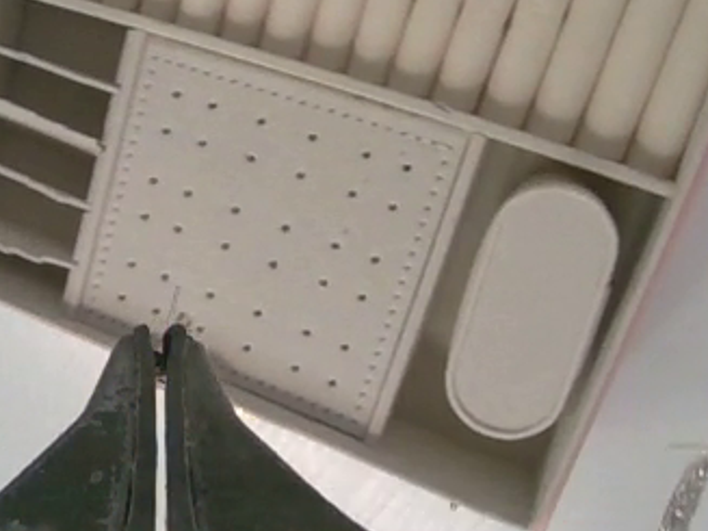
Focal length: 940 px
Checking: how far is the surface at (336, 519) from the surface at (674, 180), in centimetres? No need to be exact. Approximately 20 cm.
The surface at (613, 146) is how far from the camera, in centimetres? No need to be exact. Looks like 26 cm.
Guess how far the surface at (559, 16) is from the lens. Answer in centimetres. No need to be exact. It's 26 cm away.
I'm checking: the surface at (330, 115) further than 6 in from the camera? Yep
